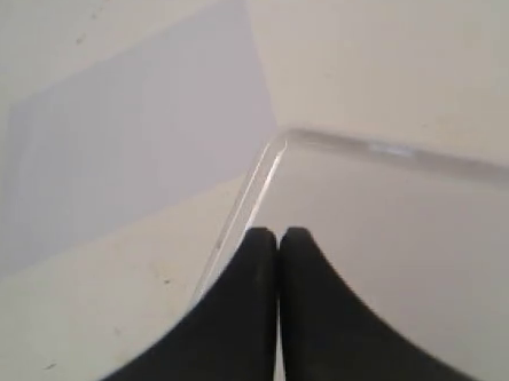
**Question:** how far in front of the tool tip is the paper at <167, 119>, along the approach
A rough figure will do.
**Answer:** approx. 0.38 m

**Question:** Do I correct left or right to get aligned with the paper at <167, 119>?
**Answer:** left

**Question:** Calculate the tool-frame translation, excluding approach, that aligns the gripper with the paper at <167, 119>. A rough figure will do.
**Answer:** left by 0.09 m and down by 0.08 m

